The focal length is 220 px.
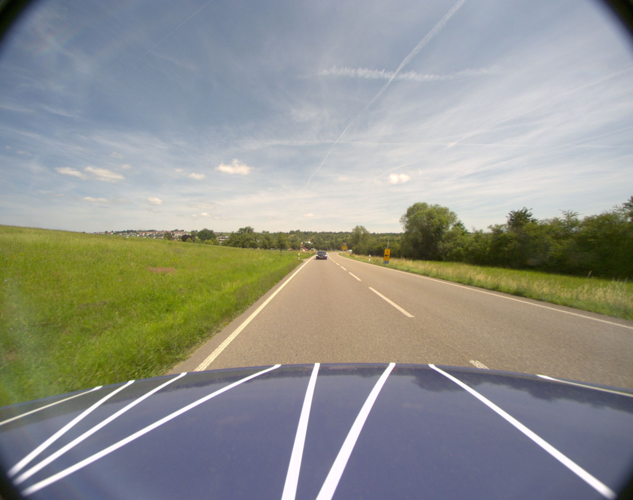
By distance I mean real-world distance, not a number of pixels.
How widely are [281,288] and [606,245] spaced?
3290 cm

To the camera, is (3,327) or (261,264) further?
(261,264)

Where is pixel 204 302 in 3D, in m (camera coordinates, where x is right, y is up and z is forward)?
(-3.53, -1.55, 6.90)

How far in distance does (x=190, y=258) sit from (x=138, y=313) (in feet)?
37.1

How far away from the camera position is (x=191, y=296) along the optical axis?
795 centimetres

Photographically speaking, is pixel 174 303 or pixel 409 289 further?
pixel 409 289

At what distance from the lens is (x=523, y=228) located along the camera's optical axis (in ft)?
107

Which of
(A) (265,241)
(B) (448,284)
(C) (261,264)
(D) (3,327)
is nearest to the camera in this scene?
(D) (3,327)

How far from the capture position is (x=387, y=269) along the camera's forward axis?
17.9 m

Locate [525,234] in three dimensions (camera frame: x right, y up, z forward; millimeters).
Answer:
(30932, 2664, 33074)

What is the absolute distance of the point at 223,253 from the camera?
78.3ft

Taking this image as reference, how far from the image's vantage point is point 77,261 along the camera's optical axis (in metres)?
9.40

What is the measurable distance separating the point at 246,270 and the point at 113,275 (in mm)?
7715

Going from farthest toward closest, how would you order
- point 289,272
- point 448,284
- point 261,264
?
point 261,264 → point 289,272 → point 448,284

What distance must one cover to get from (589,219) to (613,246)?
166 inches

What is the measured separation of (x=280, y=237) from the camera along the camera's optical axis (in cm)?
6509

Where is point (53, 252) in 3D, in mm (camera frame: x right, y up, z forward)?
(-14211, 9, 11964)

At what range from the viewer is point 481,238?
130ft

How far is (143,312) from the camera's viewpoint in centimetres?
605

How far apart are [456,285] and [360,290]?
4.49 m

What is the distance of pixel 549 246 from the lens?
90.7 ft

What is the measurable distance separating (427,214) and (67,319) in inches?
2226

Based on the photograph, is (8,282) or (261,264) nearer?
(8,282)
